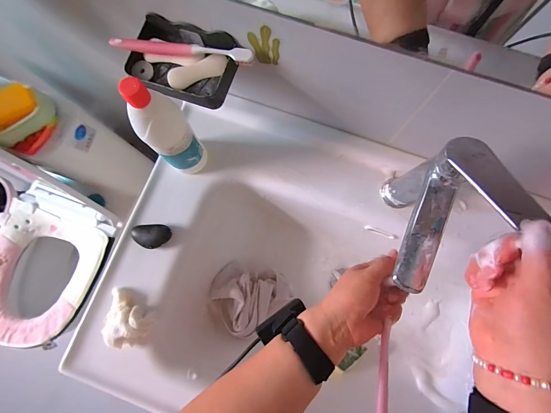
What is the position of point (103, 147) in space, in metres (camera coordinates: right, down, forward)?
(-0.449, -0.154, 0.721)

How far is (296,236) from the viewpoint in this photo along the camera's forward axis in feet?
1.891

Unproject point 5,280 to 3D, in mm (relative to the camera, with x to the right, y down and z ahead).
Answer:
(-933, 257, 956)

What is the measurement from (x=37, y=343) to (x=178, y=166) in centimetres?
89.2

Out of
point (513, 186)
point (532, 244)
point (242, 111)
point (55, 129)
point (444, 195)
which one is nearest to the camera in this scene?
point (532, 244)

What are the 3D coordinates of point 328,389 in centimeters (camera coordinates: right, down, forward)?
(9.5, 32.8, 49.7)

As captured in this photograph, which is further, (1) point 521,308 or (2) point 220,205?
(2) point 220,205

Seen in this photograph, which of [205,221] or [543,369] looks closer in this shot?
[543,369]

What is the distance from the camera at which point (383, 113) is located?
0.427 meters

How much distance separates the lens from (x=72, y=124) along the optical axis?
1.986 feet

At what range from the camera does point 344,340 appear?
1.006ft

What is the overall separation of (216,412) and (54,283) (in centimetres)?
115.2

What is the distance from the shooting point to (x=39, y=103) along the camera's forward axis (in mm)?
569

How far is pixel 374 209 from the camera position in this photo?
1.559 feet

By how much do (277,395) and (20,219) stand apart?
1101mm

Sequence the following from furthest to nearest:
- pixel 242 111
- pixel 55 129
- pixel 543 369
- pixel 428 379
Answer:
1. pixel 55 129
2. pixel 428 379
3. pixel 242 111
4. pixel 543 369

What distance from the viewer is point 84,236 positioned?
0.971 metres

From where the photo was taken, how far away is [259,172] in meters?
0.500

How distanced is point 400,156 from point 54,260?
1.238 metres

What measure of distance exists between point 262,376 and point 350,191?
0.318 meters

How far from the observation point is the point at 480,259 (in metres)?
0.261

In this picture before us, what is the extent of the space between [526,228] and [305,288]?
0.408m
